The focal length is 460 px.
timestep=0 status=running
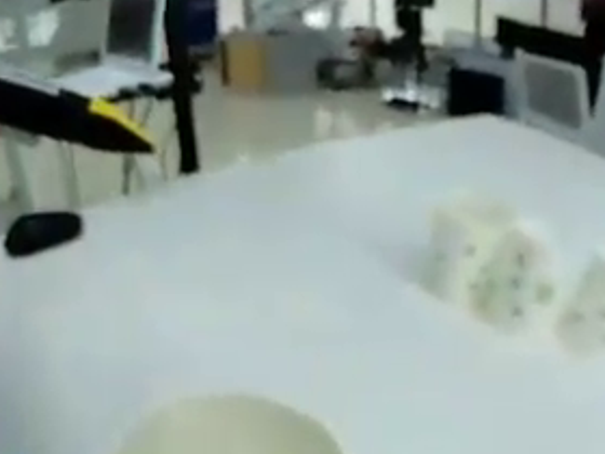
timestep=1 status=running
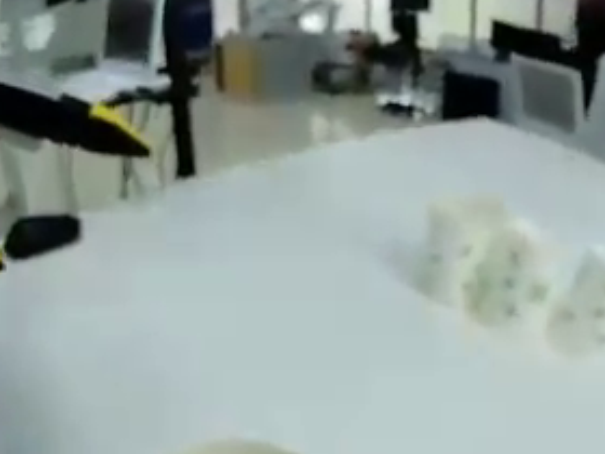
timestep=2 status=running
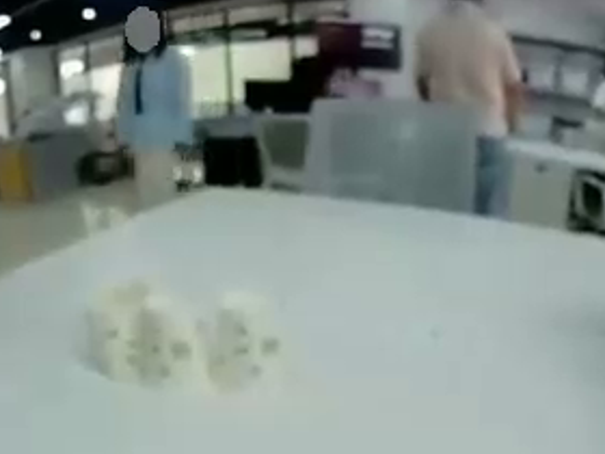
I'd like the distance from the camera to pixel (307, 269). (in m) 0.71
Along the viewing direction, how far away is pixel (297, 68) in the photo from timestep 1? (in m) 5.38
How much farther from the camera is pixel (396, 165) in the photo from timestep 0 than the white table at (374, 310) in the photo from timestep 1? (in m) 0.33
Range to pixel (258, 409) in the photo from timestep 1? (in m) 0.28
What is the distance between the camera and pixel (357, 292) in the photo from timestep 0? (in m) 0.39
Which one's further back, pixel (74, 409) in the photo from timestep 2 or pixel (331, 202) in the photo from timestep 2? pixel (331, 202) in the photo from timestep 2
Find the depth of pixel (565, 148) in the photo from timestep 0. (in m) 0.94
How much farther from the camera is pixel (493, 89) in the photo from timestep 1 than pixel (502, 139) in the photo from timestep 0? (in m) 3.06
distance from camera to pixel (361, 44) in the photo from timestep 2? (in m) 2.96
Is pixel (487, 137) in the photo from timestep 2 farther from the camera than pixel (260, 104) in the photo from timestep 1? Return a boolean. False
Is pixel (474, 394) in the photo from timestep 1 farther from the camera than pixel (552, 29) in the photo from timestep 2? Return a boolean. False
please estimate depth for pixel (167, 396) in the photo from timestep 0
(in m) 0.28
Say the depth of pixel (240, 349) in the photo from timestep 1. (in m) 0.33
